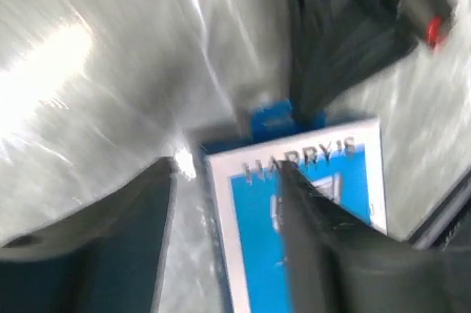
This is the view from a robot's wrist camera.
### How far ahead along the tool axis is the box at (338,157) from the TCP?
65 millimetres

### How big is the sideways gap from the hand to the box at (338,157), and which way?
65 millimetres to the right

